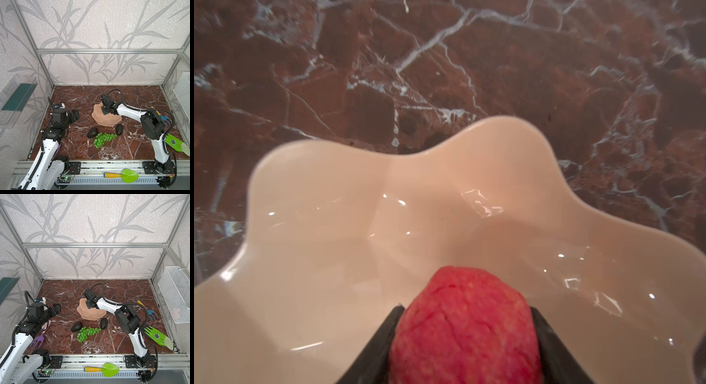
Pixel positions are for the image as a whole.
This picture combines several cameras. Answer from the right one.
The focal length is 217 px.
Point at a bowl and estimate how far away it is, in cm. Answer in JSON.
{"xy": [329, 186], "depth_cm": 9.7}
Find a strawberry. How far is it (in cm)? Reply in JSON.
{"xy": [466, 339], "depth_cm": 6.5}
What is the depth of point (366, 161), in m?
0.099
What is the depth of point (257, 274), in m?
0.099
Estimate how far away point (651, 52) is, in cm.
18.7
